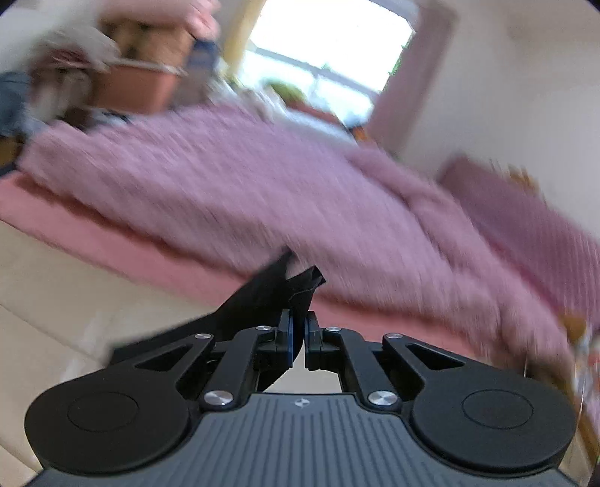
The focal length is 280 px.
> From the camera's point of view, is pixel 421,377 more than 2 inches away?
Yep.
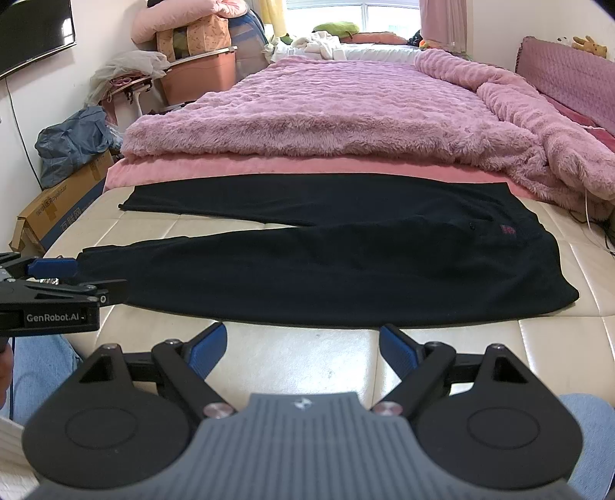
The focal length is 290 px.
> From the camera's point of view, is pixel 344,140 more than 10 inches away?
Yep.
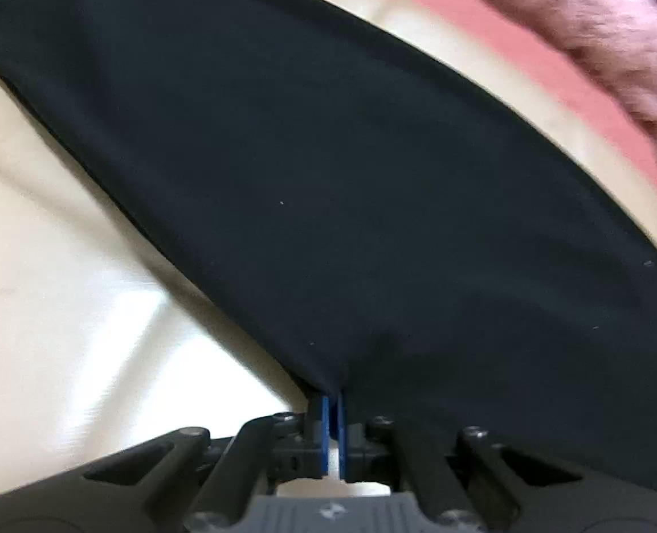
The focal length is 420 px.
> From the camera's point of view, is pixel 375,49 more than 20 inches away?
Nope.
